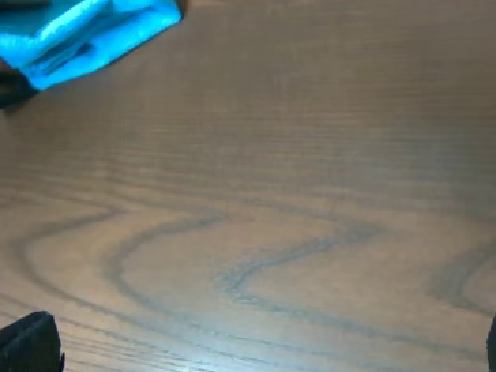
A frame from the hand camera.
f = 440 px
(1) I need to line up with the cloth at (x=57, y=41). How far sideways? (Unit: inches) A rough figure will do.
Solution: left by 7 inches
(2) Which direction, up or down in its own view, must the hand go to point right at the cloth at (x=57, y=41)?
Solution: up
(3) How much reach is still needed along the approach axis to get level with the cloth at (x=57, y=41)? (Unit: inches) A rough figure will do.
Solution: 11 inches
